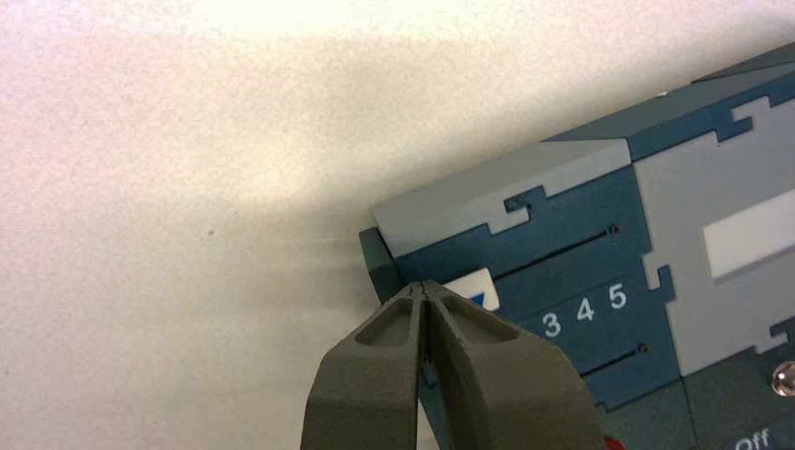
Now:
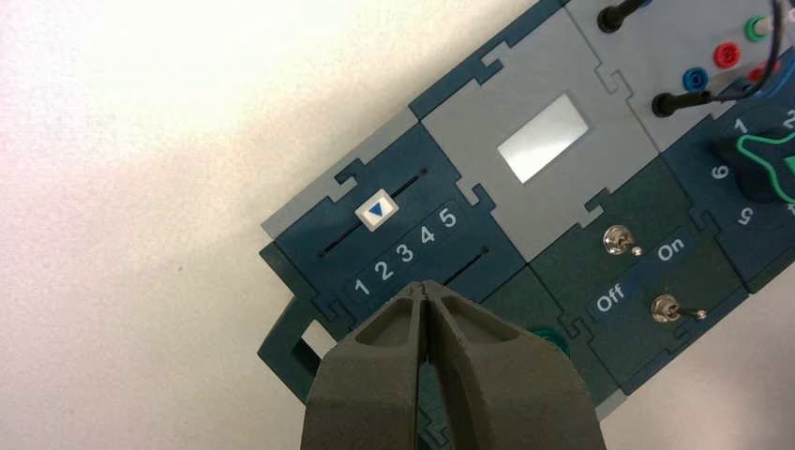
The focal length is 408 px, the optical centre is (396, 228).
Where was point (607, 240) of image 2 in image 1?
[780, 375]
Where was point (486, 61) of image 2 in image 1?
[736, 114]
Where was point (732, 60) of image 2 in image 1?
out of view
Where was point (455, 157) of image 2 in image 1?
[654, 223]
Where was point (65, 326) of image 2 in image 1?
[32, 261]
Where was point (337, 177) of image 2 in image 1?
[506, 202]
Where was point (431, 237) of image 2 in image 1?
[589, 315]
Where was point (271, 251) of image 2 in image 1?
[386, 272]
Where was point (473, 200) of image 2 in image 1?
[654, 283]
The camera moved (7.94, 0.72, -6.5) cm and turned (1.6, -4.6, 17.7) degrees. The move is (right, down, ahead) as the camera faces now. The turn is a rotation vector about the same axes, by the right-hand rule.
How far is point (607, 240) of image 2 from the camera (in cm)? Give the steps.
Same point in image 1: (780, 375)
Lens distortion: small
Corrected for the turn = (780, 375) rotated by (-1.6, 4.6, -17.7) degrees = (882, 260)
Disparity in x = 882 - 607 = 275 px
Pixels from centre = 882 - 396 = 486 px
Depth = (focal length * move right - pixels from centre * move ahead) / disparity = (408 * 7.94 - 486 * (-6.5)) / 275 = (3239.52 - (-3159)) / 275 = 6398.52 / 275 = 23.3 cm
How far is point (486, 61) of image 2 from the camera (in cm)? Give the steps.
Same point in image 1: (736, 114)
Lens distortion: small
Corrected for the turn = (736, 114) rotated by (-1.6, 4.6, -17.7) degrees = (737, 10)
Disparity in x = 737 - 486 = 251 px
Pixels from centre = 737 - 396 = 341 px
Depth = (focal length * move right - pixels from centre * move ahead) / disparity = (408 * 7.94 - 341 * (-6.5)) / 251 = (3239.52 - (-2216.5)) / 251 = 5456.02 / 251 = 21.7 cm
